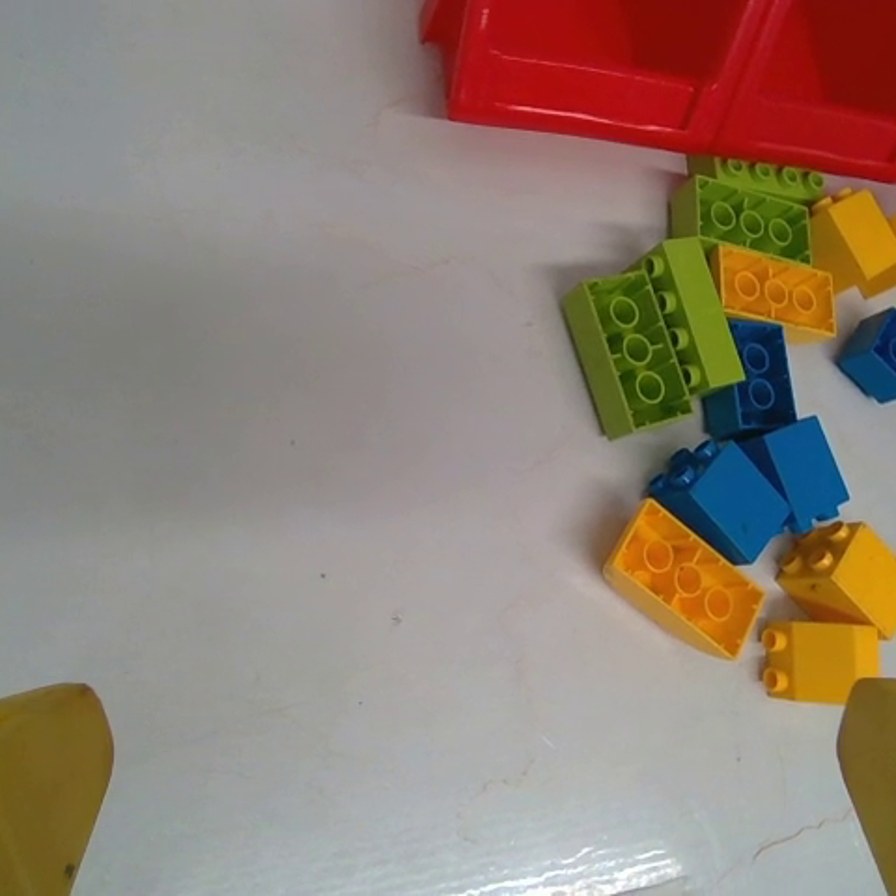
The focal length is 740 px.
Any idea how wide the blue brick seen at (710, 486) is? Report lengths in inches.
1.4 in
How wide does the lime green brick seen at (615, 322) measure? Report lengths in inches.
1.5 in
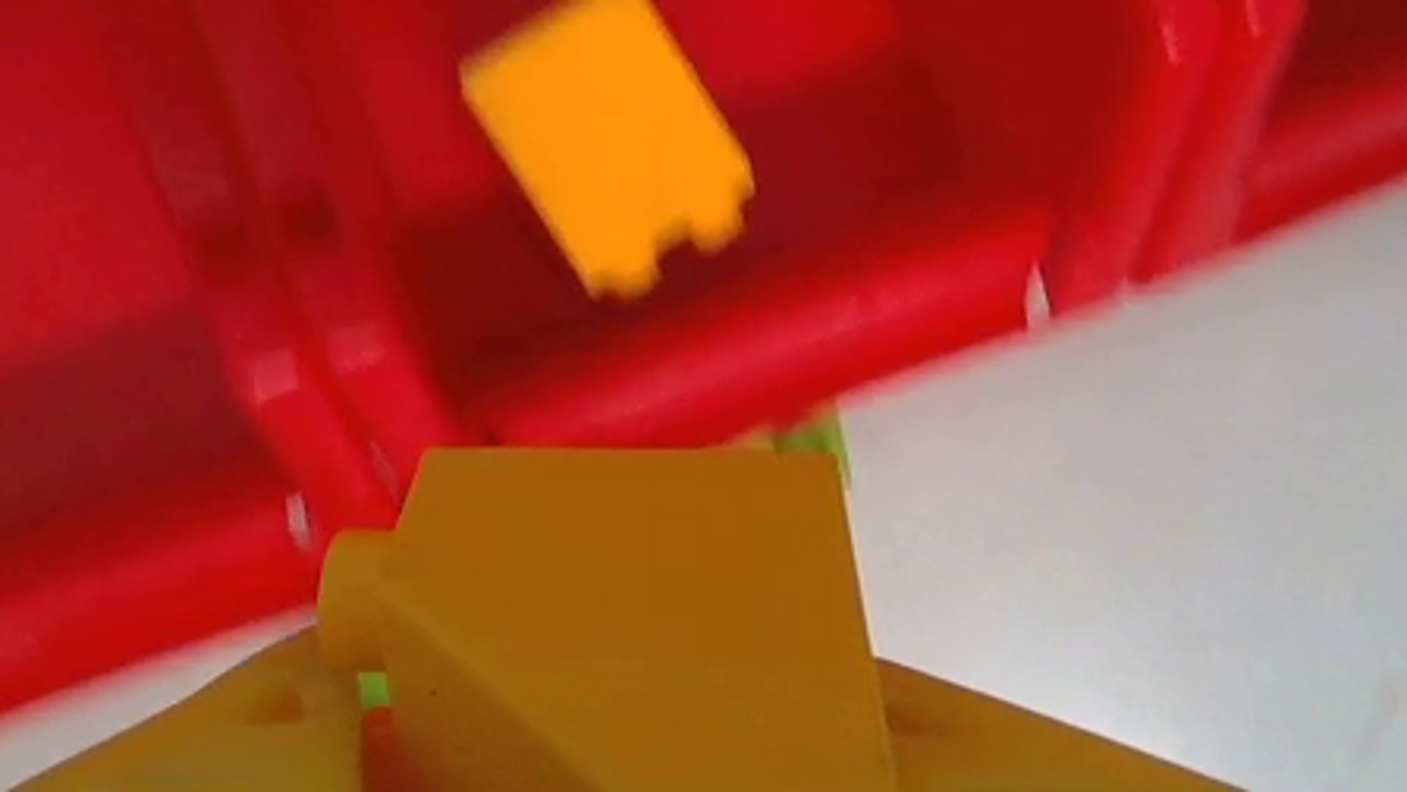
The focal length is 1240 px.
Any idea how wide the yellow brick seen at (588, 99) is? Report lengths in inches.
1.3 in
